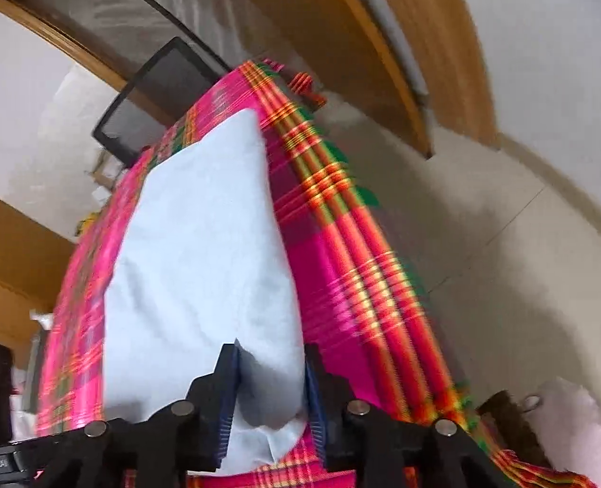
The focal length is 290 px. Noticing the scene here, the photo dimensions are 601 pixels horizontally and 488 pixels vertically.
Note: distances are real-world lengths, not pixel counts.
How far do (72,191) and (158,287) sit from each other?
64.31 inches

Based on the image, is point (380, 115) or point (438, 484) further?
point (380, 115)

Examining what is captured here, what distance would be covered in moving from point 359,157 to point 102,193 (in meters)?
1.25

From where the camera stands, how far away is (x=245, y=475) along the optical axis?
0.372 ft

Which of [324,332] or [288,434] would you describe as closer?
[288,434]

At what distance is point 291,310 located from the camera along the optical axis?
0.12 metres

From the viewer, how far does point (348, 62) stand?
0.97 m

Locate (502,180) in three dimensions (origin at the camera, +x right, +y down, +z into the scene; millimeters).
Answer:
(667, -228, 783)

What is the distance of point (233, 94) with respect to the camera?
41.4cm

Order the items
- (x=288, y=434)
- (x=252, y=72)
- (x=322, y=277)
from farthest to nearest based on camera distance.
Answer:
1. (x=252, y=72)
2. (x=322, y=277)
3. (x=288, y=434)

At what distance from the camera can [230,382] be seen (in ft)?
0.30

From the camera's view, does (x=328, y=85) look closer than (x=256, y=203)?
No

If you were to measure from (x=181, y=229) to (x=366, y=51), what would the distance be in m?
0.86

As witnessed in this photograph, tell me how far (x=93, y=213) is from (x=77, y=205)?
0.12m

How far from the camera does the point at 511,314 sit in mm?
599

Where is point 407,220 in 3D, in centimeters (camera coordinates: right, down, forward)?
(35.3, -8.3, 92.5)

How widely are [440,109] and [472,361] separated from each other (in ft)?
2.90

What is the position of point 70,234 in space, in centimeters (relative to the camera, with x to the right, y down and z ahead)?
(-140.6, -10.4, 139.7)

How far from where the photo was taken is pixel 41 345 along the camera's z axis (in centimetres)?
68.0

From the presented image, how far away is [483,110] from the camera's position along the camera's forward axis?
75.1 cm

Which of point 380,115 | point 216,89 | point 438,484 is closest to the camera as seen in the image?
point 438,484

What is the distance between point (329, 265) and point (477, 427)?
0.11 metres

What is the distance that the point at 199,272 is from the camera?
158 mm
